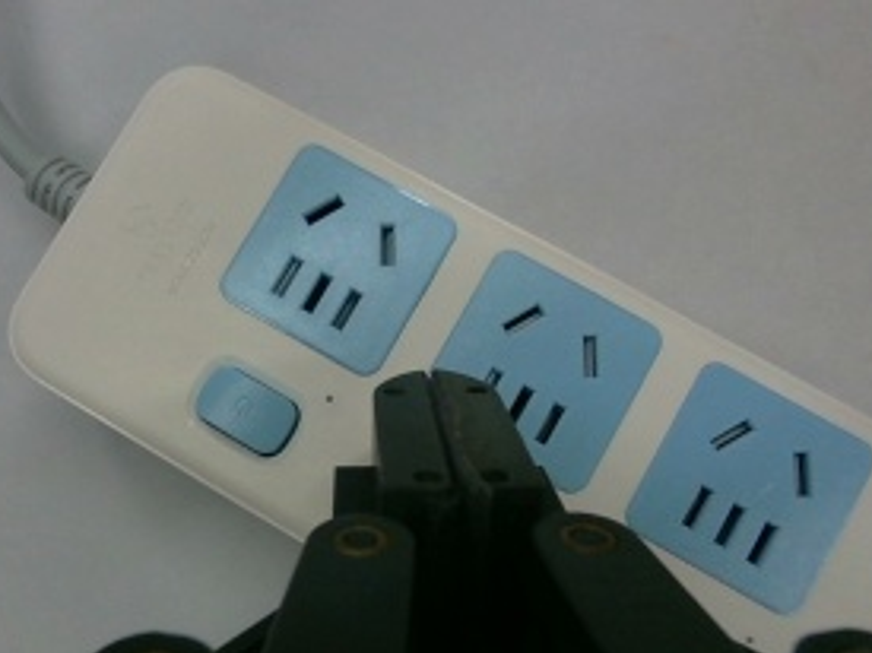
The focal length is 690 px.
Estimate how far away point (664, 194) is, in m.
0.16
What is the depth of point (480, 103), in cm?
16.4
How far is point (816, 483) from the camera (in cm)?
12.6
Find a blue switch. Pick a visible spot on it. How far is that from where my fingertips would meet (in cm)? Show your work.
Where the fingertips would meet: pixel (433, 426), depth ≈ 11.4 cm
Blue switch: pixel (245, 407), depth ≈ 12.8 cm
Forward = object depth − fingertip depth = 12.8 − 11.4 = 1.4 cm
Right of the fingertips ≈ -3.3 cm
Down from the fingertips ≈ -0.3 cm
Straight-line distance = √(forward² + right² + down²) = √(1.4² + (-3.3)² + (-0.3)²) = 3.6 cm
